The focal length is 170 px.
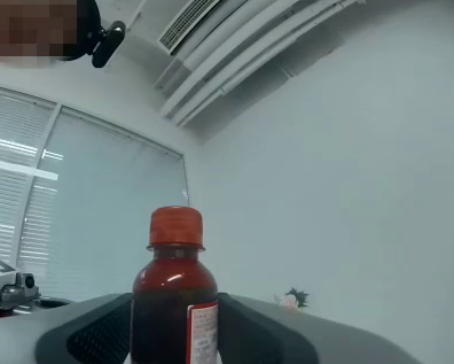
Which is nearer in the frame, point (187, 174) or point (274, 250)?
point (274, 250)

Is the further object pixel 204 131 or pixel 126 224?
pixel 204 131

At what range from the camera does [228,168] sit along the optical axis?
5.206 feet

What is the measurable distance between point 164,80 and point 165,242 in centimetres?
203.1

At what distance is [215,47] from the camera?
1233mm

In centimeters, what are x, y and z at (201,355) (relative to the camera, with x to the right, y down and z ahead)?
(-0.7, 8.6, 6.2)

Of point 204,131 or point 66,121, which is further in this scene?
point 204,131

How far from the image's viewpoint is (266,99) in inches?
60.43

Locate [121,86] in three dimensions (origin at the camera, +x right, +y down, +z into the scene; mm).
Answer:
(-873, -887, 1274)

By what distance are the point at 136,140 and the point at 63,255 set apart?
935 millimetres

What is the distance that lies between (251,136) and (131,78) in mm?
1267

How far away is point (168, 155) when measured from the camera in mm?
1386

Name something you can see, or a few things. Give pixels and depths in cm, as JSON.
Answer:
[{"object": "small bottle", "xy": [173, 316], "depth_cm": 6.4}]

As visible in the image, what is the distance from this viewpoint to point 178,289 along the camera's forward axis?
0.070 m

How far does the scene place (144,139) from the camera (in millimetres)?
1230

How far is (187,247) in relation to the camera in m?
0.085

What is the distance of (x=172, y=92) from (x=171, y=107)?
1.409 feet

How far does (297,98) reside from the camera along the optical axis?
1.362m
